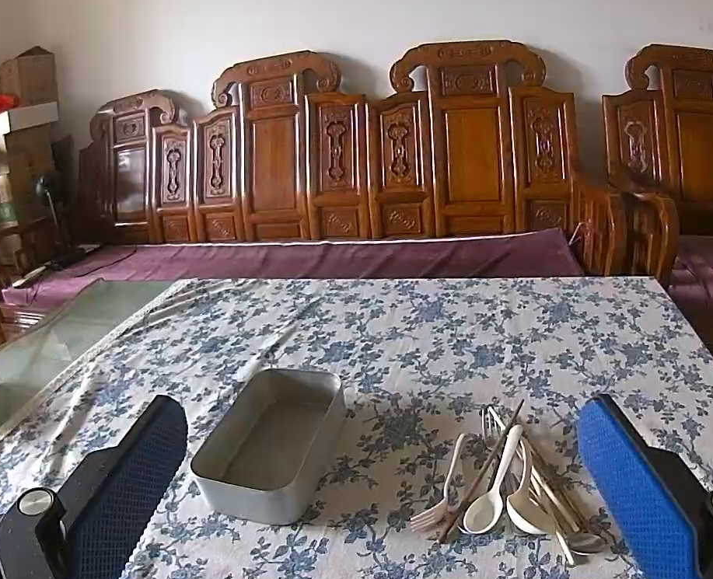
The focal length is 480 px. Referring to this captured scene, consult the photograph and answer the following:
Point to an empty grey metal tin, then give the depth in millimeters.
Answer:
(270, 455), 534 millimeters

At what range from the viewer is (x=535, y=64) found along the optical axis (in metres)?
1.343

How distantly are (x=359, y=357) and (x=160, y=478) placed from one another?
0.624 metres

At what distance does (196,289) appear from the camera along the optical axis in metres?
1.041

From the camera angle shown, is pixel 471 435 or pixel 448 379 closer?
pixel 471 435

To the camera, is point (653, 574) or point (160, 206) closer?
point (653, 574)

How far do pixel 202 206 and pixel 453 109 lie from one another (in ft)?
3.309

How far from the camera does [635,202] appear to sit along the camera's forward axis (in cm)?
97.4

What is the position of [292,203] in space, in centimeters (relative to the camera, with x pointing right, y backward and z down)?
(-22.9, -168.0, -30.6)

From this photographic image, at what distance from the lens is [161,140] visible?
1.800 meters

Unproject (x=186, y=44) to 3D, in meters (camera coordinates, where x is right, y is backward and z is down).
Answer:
(-0.700, -1.670, -0.977)

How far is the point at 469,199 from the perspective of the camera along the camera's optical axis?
1.507 metres

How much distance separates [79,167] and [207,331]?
1.622 metres

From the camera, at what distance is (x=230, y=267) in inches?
58.69

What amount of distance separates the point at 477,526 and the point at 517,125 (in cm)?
132.7

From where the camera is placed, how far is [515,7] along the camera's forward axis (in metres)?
1.328

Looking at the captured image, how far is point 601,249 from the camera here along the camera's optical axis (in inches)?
41.01
